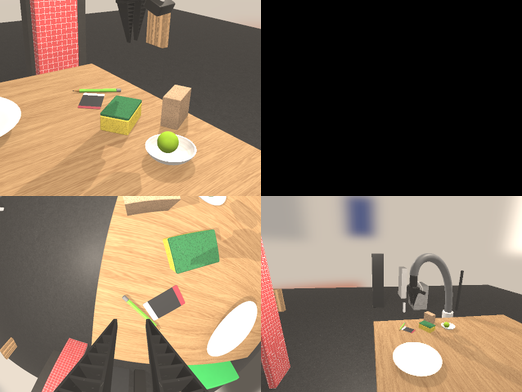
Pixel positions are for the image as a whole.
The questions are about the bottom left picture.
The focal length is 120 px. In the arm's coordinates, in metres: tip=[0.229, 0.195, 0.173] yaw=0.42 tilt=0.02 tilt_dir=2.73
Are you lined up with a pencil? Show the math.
Pencil: at (137, 309)
Spot straight below the gripper: (132, 275)
Gap right in the image ≈ 0.010 m
Gap up in the image ≈ -0.073 m
Image right, in the arm's axes = (cos(yaw), sin(yaw)) = (cos(0.42), sin(0.42)) = (0.913, 0.408)
Image up, in the arm's axes = (-sin(yaw), cos(yaw)) = (-0.408, 0.913)
Move = gap right · image right + gap up · image up = 0.010 · (0.913, 0.408) + (-0.073) · (-0.408, 0.913) = (0.039, -0.063) m
Target = tip + move = (0.229, 0.195) + (0.039, -0.063) = (0.268, 0.132) m
Distance to move = √(0.039² + (-0.063)²) = 0.074 m
Lined up (within 0.02 m)? 0.074 ≥ 0.02, so no
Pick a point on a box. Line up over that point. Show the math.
Box: at (148, 204)
Spot straight below the gripper: (132, 275)
Gap right in the image ≈ 0.024 m
Gap up in the image ≈ 0.124 m
Image right, in the arm's axes = (cos(yaw), sin(yaw)) = (cos(0.42), sin(0.42)) = (0.913, 0.408)
Image up, in the arm's axes = (-sin(yaw), cos(yaw)) = (-0.408, 0.913)
Move = gap right · image right + gap up · image up = 0.024 · (0.913, 0.408) + 0.124 · (-0.408, 0.913) = (-0.029, 0.123) m
Target = tip + move = (0.229, 0.195) + (-0.029, 0.123) = (0.200, 0.318) m
Distance to move = √((-0.029)² + 0.123²) = 0.126 m
Already lined up (within 0.02 m)? 0.126 ≥ 0.02, so no
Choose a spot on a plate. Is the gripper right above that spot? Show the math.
Plate: at (233, 329)
Spot straight below the gripper: (132, 275)
Gap right in the image ≈ 0.352 m
Gap up in the image ≈ -0.170 m
Image right, in the arm's axes = (cos(yaw), sin(yaw)) = (cos(0.42), sin(0.42)) = (0.913, 0.408)
Image up, in the arm's axes = (-sin(yaw), cos(yaw)) = (-0.408, 0.913)
Move = gap right · image right + gap up · image up = 0.352 · (0.913, 0.408) + (-0.170) · (-0.408, 0.913) = (0.391, -0.012) m
Target = tip + move = (0.229, 0.195) + (0.391, -0.012) = (0.620, 0.183) m
Distance to move = √(0.391² + (-0.012)²) = 0.391 m
Lined up (within 0.02 m)? 0.391 ≥ 0.02, so no
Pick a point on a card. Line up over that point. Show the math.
Card: at (164, 303)
Spot straight below the gripper: (132, 275)
Gap right in the image ≈ 0.071 m
Gap up in the image ≈ -0.060 m
Image right, in the arm's axes = (cos(yaw), sin(yaw)) = (cos(0.42), sin(0.42)) = (0.913, 0.408)
Image up, in the arm's axes = (-sin(yaw), cos(yaw)) = (-0.408, 0.913)
Move = gap right · image right + gap up · image up = 0.071 · (0.913, 0.408) + (-0.060) · (-0.408, 0.913) = (0.089, -0.026) m
Target = tip + move = (0.229, 0.195) + (0.089, -0.026) = (0.318, 0.169) m
Distance to move = √(0.089² + (-0.026)²) = 0.093 m
Already lined up (within 0.02 m)? 0.093 ≥ 0.02, so no
